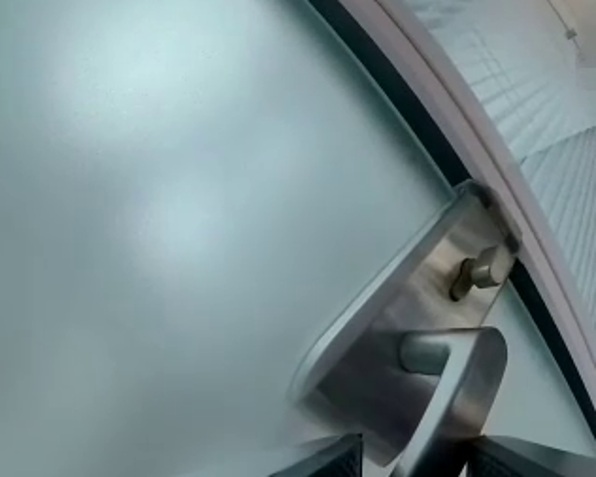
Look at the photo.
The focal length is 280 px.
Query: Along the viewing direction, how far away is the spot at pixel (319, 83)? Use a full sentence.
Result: The camera is separated from the spot at pixel (319, 83) by 0.195m.
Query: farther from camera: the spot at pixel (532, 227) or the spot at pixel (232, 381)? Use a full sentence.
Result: Looking at the spot at pixel (532, 227) and the spot at pixel (232, 381), the one further back is the spot at pixel (532, 227).
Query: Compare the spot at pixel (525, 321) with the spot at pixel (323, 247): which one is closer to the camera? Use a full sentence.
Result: Between the spot at pixel (525, 321) and the spot at pixel (323, 247), the one more in the foreground is the spot at pixel (323, 247).
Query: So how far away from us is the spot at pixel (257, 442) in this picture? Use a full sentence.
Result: The distance between the lens and the spot at pixel (257, 442) is 0.121m.
